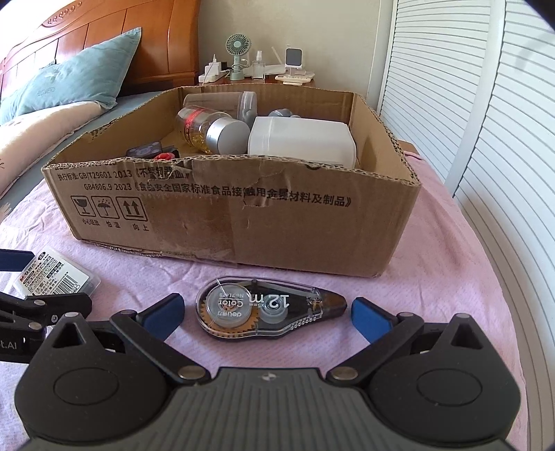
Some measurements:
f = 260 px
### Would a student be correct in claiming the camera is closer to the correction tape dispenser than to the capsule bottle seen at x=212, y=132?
yes

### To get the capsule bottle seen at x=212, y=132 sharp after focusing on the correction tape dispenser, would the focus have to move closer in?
no

